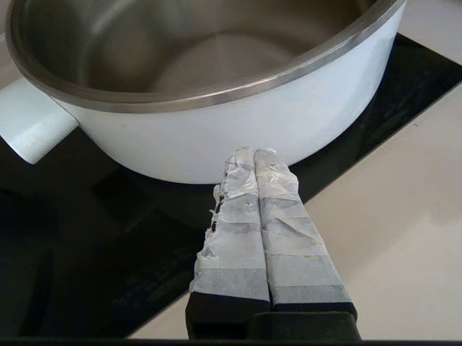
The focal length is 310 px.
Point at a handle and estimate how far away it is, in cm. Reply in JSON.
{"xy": [33, 123], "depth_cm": 22.0}
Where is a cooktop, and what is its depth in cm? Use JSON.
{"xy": [76, 240], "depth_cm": 27.2}
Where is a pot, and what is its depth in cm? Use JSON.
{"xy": [187, 80], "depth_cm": 33.8}
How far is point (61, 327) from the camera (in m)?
0.24
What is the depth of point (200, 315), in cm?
7.2
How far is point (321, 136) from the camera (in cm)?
24.1
